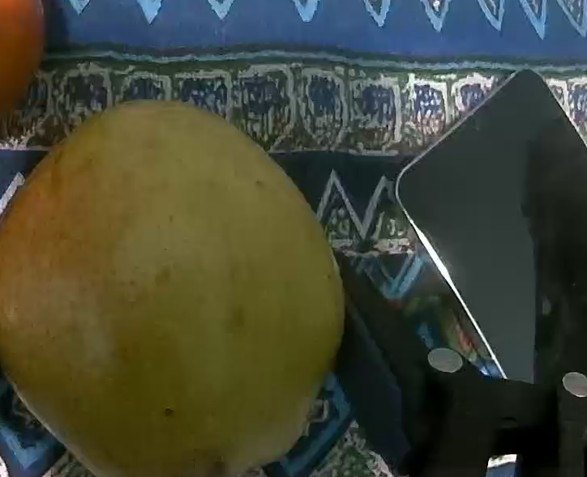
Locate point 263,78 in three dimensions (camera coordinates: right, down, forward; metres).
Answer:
(-0.008, -0.046, 0.140)

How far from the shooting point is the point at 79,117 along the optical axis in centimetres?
12.7

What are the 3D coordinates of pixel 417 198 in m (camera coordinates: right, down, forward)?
(0.036, -0.010, 0.139)

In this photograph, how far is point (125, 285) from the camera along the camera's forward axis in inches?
2.92

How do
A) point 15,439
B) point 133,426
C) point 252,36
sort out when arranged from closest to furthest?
point 133,426
point 15,439
point 252,36

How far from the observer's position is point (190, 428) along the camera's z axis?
77 millimetres

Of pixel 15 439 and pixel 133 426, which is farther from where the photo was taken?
pixel 15 439

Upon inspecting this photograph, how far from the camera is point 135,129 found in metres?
0.09

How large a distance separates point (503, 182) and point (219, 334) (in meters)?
0.11

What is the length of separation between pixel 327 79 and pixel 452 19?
2.13 inches

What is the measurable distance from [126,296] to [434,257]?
3.63 inches

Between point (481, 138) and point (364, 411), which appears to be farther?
point (481, 138)

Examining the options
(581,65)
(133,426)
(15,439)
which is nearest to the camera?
(133,426)

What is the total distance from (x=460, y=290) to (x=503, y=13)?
0.324ft

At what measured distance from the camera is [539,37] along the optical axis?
161 millimetres

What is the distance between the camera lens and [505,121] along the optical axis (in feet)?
0.48

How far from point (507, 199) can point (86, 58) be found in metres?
0.13

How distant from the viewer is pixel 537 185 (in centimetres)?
14.8

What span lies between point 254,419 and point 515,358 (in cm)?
9.5

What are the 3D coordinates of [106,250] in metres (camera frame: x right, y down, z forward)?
(-0.029, 0.002, 0.075)

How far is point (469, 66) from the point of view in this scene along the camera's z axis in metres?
0.15

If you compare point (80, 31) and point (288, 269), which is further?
point (80, 31)

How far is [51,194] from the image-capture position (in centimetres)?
8.0
